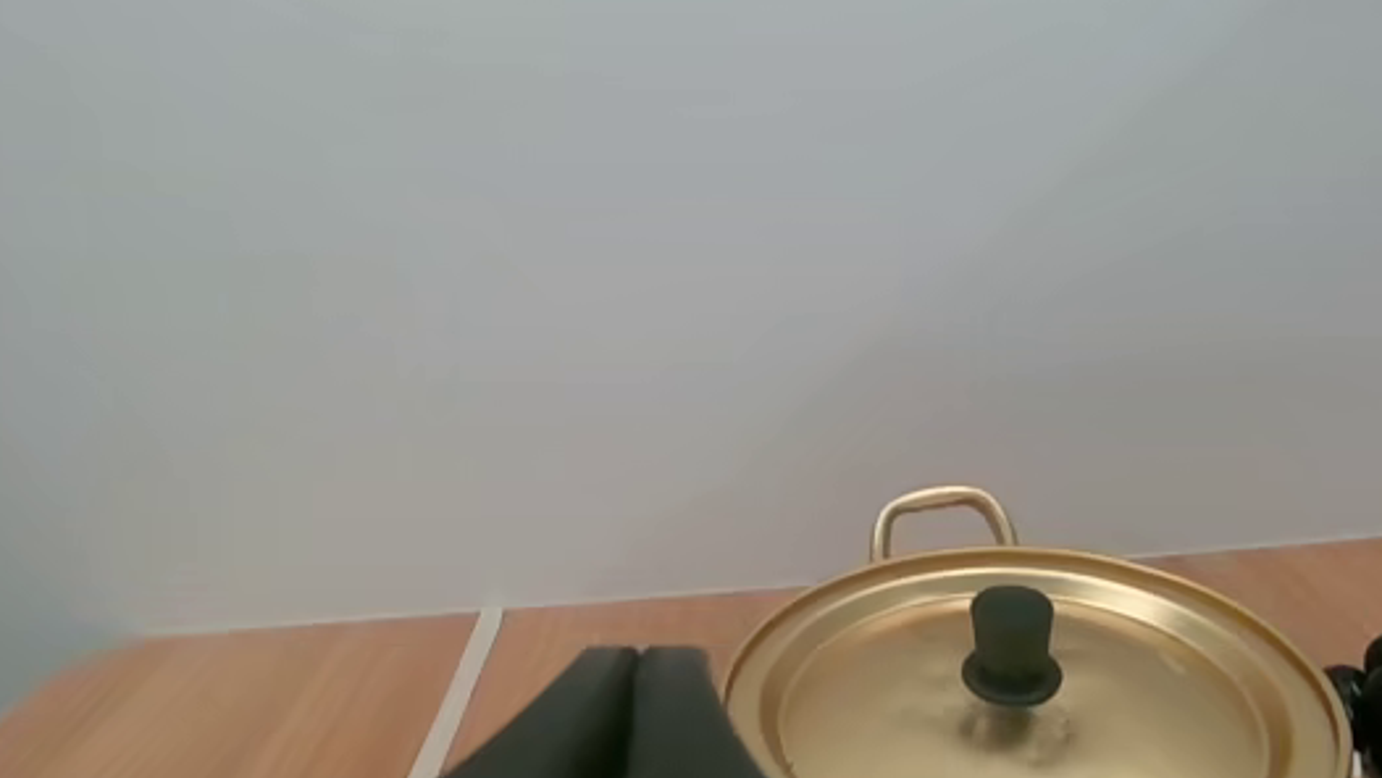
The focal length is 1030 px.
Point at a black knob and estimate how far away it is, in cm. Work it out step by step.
Pixel: (1012, 645)
Opposite edges: (1011, 587), (1011, 708)
Apparent span = 708 - 587 = 121 px
Physical span ≈ 3.3 cm
Distance = focal length * physical span / apparent span = 1030 * 3.3 / 121 = 28.1 cm
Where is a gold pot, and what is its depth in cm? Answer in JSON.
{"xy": [1049, 771], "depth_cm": 25.8}
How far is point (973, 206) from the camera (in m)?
0.444
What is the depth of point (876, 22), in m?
0.416
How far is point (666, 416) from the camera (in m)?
0.481
